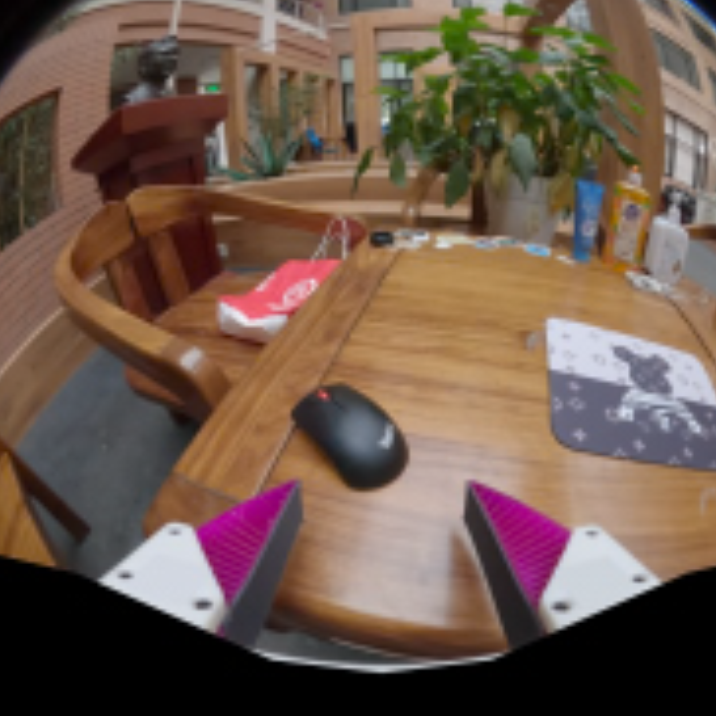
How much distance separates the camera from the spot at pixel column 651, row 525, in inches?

About 6.1 inches from the camera.

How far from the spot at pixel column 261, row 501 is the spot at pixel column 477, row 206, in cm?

Looks like 140.7 centimetres.

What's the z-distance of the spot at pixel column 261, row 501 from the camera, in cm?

13.6 centimetres or so.

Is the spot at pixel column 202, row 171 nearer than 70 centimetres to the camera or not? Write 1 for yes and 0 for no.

0

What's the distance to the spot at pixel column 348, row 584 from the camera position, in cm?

It's about 17.1 centimetres away.

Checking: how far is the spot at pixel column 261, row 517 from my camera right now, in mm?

Around 123 millimetres.

